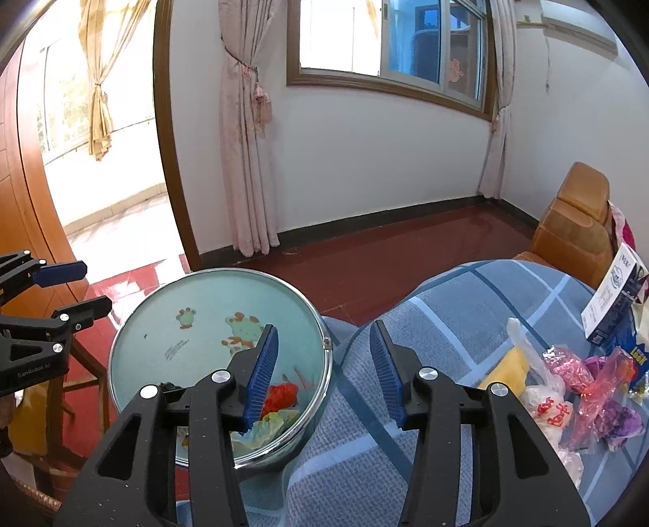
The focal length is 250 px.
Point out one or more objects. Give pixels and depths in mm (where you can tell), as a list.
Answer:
- blue checked tablecloth [446, 324]: 208 mm
- orange sofa [576, 231]
- white bag [544, 405]

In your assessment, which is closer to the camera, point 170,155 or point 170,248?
point 170,155

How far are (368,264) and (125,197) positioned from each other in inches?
102.95

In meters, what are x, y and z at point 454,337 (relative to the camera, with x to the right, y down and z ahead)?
(0.121, 0.065, 0.198)

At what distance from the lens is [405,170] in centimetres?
148.2

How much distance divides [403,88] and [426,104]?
0.232 metres

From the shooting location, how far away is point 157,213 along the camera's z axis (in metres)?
1.884

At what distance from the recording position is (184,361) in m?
0.296

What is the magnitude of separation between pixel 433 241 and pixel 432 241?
13 mm

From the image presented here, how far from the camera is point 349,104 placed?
3.496 ft

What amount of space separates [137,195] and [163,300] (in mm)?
2731

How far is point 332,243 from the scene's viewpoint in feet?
4.852

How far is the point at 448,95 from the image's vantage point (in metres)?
1.327

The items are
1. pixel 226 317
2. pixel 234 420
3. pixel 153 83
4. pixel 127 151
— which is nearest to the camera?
pixel 234 420

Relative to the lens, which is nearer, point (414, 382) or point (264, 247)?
point (414, 382)

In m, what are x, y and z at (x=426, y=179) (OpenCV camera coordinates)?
(0.752, -0.620, 1.610)

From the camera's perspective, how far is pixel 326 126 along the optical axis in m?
1.089

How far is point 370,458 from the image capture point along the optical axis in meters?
0.120
